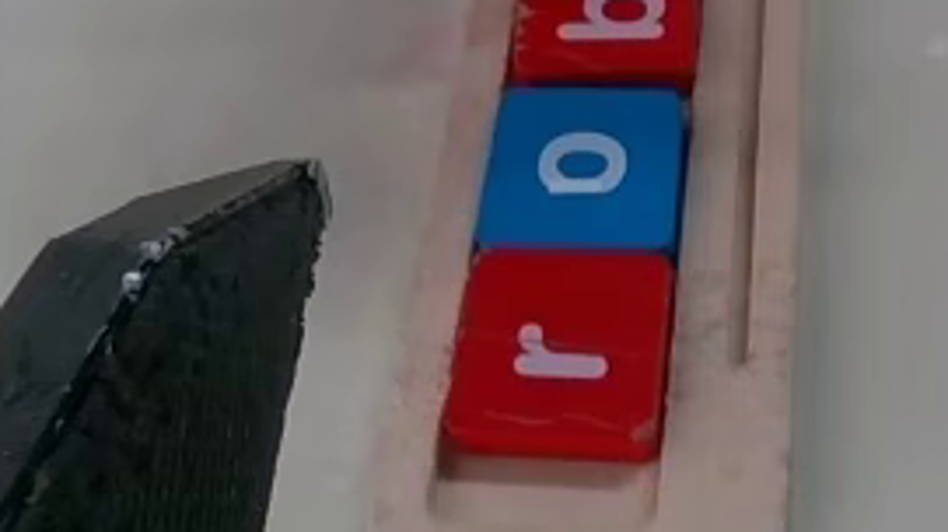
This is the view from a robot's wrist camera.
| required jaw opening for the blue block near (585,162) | 3.1 cm |
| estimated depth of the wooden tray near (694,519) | 18.6 cm |
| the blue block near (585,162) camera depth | 21.6 cm |
